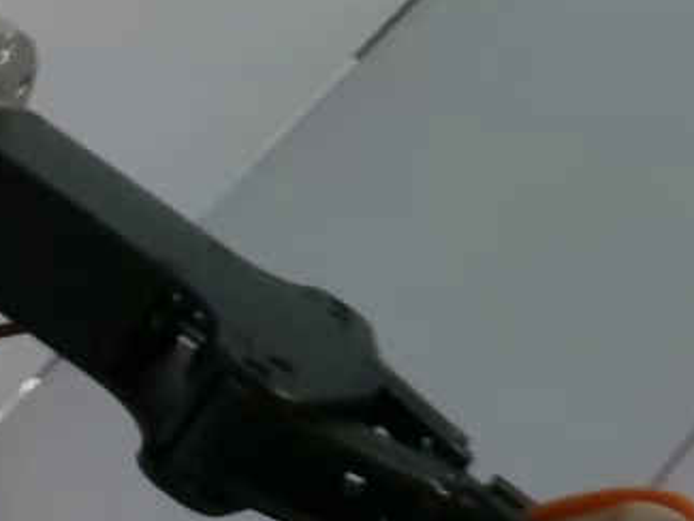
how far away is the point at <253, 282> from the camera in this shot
It's 22.5 cm away.

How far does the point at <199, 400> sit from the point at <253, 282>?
My estimate is 3.4 cm.

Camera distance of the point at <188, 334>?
It's 20.4 cm away.

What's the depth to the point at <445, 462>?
Depth: 22.8 cm.

